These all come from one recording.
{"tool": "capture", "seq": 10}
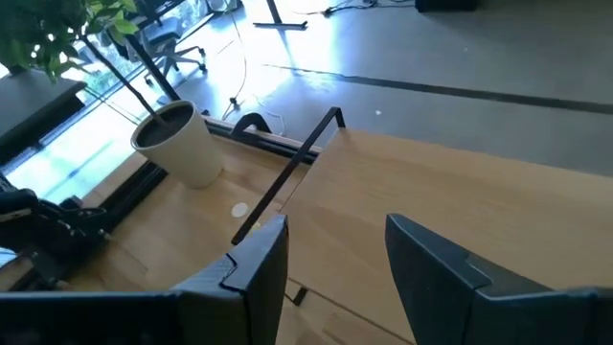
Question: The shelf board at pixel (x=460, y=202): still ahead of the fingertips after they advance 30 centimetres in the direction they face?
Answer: nope

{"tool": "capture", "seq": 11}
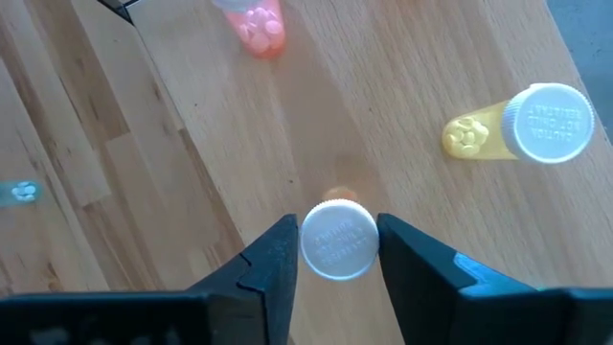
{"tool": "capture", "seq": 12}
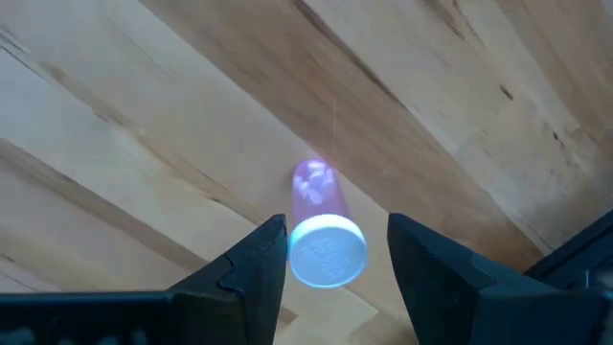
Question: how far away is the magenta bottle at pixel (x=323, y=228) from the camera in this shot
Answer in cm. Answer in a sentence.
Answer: From the lens, the magenta bottle at pixel (x=323, y=228) is about 9.7 centimetres away.

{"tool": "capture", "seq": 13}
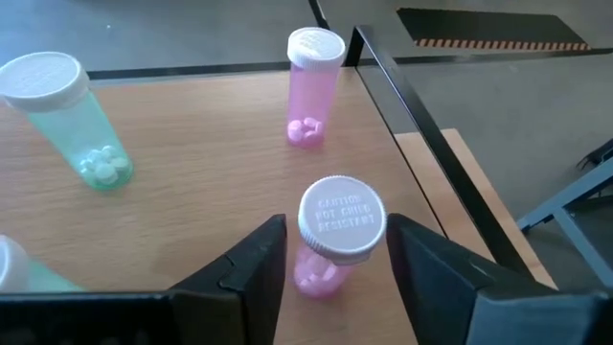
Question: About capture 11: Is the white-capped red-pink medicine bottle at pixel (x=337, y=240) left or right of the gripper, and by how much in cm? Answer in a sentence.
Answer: The side offset from the fingertips to the white-capped red-pink medicine bottle at pixel (x=337, y=240) works out to 0.3 centimetres left.

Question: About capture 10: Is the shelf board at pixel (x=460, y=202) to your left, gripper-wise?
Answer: nope

